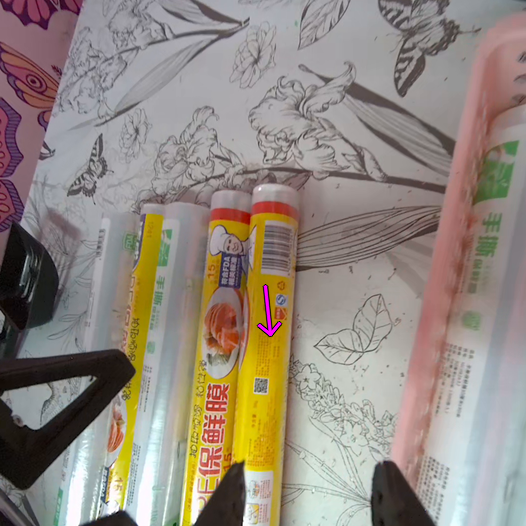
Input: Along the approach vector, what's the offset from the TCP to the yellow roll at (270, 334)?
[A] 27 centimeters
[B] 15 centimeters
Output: [B]
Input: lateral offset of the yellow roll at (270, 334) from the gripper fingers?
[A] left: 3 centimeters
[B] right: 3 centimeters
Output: [A]
